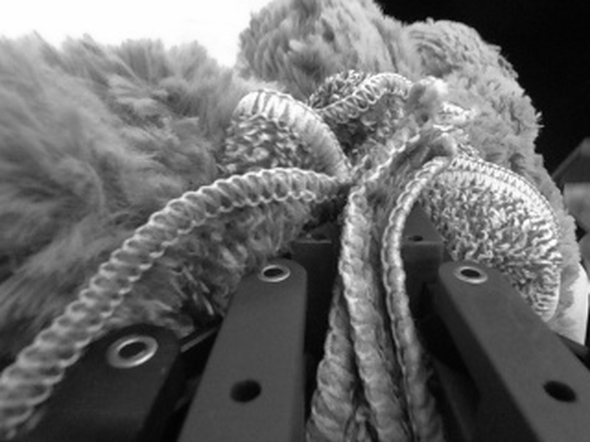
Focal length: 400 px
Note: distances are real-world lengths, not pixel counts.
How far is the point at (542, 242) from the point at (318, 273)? I'd say 66 mm.
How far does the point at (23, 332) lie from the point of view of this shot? The point at (23, 332) sits about 78 mm away.
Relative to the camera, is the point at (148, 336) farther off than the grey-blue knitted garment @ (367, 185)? no
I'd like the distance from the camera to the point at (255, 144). Close to 97 mm.
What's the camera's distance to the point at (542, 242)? It's roughly 105 mm from the lens.
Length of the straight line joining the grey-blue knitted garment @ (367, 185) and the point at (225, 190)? It comes to 33 mm.
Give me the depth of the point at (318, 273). It's about 86 mm away.
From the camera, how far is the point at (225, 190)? The point at (225, 190) sits about 82 mm away.
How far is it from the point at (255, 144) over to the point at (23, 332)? About 60 mm.
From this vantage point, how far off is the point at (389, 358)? I'd say 77 mm.
